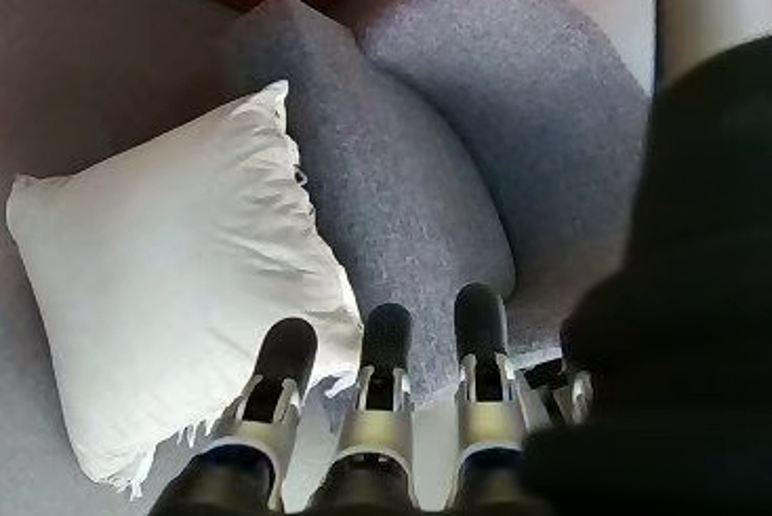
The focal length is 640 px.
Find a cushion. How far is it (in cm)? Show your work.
Pixel: (175, 262)
Edges: (47, 341), (330, 251)
Span in the image = sqrt((330 - 47)^2 + (341 - 251)^2) = 297 px
True span: about 34.0 cm
Distance from the camera = focal length * true span / span in the image = 640 * 34.0 / 297 = 73.3 cm
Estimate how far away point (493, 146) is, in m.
1.349
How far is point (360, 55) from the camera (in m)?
1.078
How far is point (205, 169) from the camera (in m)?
0.764
